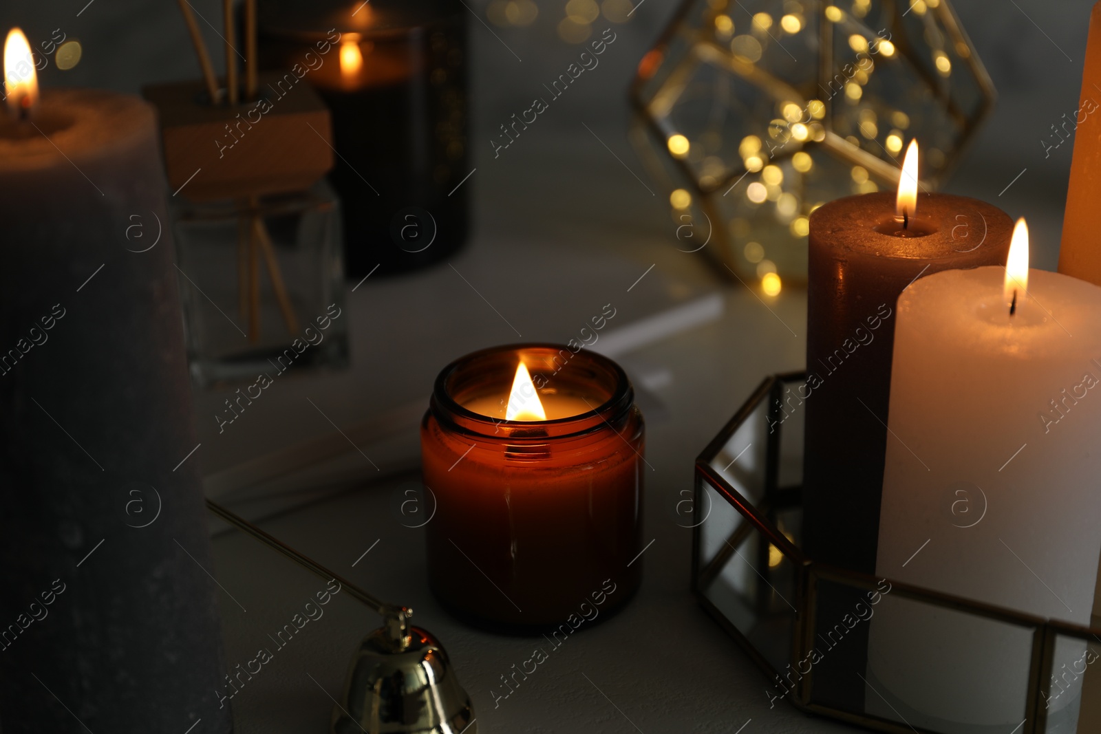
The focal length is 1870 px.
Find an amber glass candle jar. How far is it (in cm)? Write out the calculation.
Pixel: (533, 490)
Edges: (533, 629), (535, 344)
Span in pixels = √((535 − 533)² + (629 − 344)²) = 285 px
True span ≈ 9.0 cm
Distance = focal length × true span ÷ span in pixels = 1870 × 9.0 ÷ 285 = 59.1 cm
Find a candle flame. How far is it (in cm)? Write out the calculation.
Pixel: (1016, 266)
Edges: (1011, 315), (1022, 217)
Span in pixels = √((1022 − 1011)² + (315 − 217)²) = 99 px
True span ≈ 2.8 cm
Distance = focal length × true span ÷ span in pixels = 1870 × 2.8 ÷ 99 = 52.9 cm
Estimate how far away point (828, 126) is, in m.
0.798
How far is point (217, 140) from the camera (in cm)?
71.4
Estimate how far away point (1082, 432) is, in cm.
52.1
